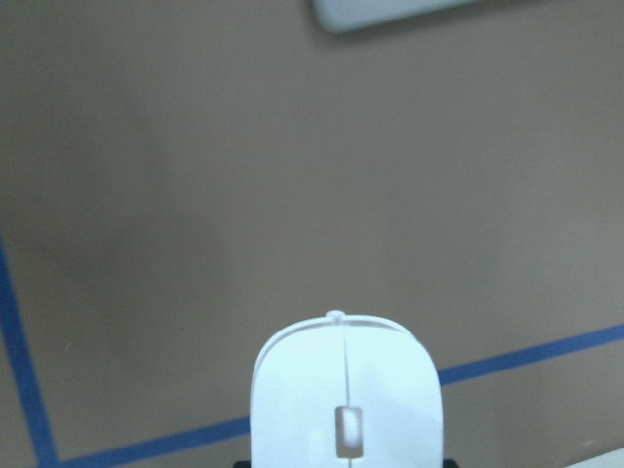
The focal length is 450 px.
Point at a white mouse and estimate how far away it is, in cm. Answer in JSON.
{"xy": [345, 385], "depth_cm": 12.2}
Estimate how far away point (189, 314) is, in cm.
23.2
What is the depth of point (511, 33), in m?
0.237
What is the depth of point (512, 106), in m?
0.244
